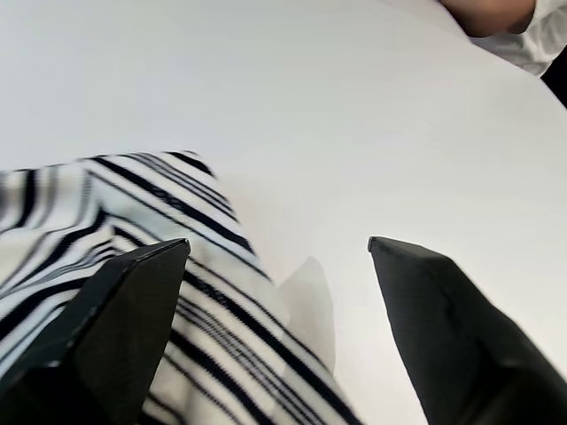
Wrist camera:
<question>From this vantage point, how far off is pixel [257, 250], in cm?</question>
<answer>11.6 cm</answer>
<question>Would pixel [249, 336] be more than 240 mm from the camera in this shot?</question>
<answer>no</answer>
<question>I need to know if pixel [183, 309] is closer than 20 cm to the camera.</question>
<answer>yes</answer>
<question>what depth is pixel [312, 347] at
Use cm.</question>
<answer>10.2 cm</answer>
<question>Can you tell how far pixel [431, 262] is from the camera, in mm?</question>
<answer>69 mm</answer>
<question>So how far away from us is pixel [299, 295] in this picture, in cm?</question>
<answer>11.2 cm</answer>
